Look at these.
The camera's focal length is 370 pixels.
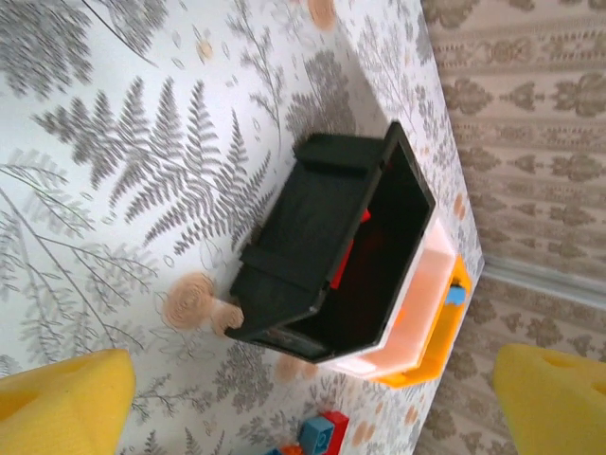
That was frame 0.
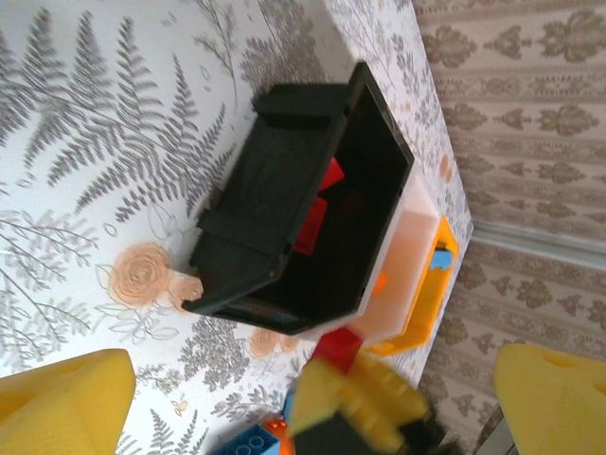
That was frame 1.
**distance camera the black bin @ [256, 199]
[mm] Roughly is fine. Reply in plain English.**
That's 233 mm.

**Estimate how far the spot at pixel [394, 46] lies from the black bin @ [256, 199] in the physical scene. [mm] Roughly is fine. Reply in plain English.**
About 280 mm, straight-line.

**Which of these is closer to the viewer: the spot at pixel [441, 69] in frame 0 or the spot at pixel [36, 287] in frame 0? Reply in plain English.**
Should be the spot at pixel [36, 287] in frame 0.

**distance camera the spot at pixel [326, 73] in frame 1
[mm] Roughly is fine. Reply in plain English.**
321 mm, roughly.

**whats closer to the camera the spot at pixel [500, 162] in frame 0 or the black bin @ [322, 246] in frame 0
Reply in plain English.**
The black bin @ [322, 246] in frame 0 is closer to the camera.

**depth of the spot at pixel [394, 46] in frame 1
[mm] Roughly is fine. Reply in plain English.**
403 mm.

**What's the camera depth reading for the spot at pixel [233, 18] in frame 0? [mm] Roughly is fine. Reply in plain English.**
Estimated at 226 mm.

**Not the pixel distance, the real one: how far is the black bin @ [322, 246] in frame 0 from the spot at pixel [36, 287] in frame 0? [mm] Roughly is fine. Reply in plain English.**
About 155 mm apart.

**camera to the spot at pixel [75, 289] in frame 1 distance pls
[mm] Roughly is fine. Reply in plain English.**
About 195 mm from the camera.

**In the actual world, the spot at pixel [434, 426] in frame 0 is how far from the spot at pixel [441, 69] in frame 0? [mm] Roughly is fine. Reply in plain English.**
Straight line: 761 mm.

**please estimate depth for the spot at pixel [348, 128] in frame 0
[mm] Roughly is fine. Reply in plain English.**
The camera is 344 mm from the spot at pixel [348, 128] in frame 0.

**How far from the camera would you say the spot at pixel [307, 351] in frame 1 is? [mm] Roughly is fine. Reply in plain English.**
400 mm from the camera.

